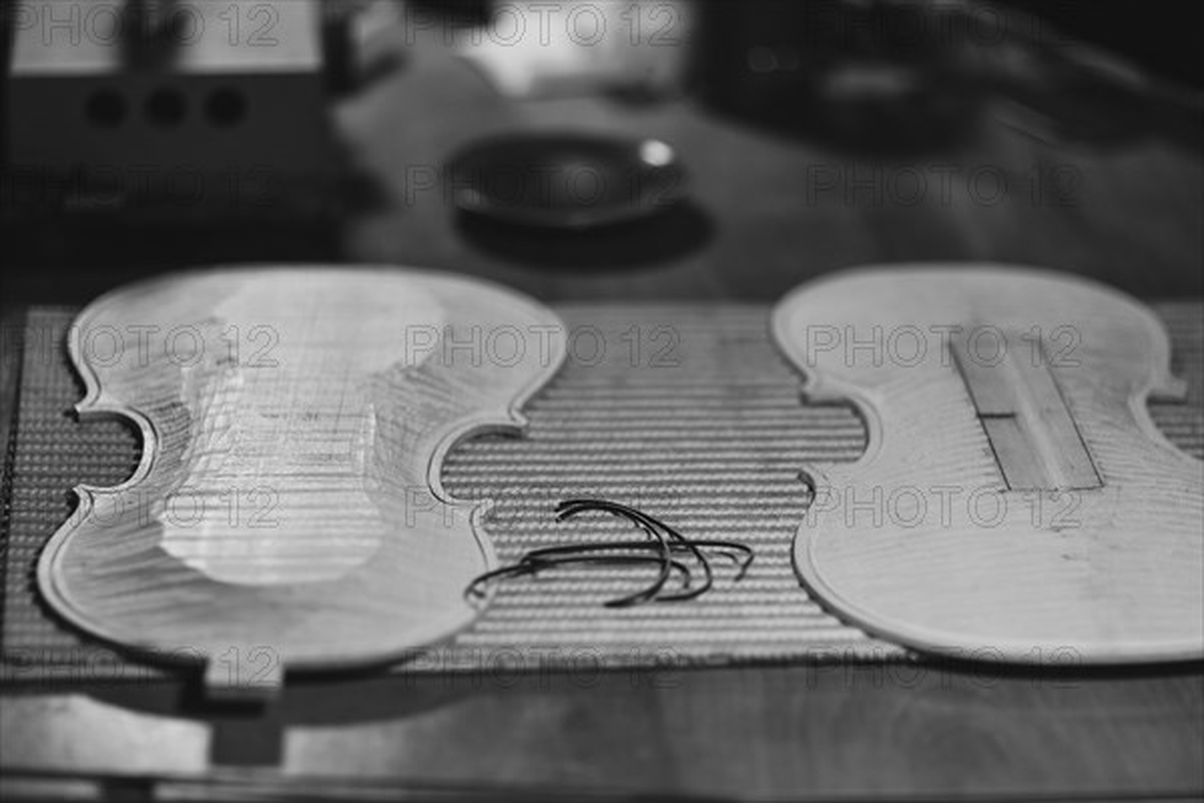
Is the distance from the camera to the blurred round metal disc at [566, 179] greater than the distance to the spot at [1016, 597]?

yes

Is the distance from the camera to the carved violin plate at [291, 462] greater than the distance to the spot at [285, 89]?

no

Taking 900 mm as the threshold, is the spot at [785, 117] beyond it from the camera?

yes

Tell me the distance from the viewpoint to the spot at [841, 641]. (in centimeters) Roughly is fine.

84 cm

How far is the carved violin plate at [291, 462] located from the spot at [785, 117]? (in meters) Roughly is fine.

0.51 m

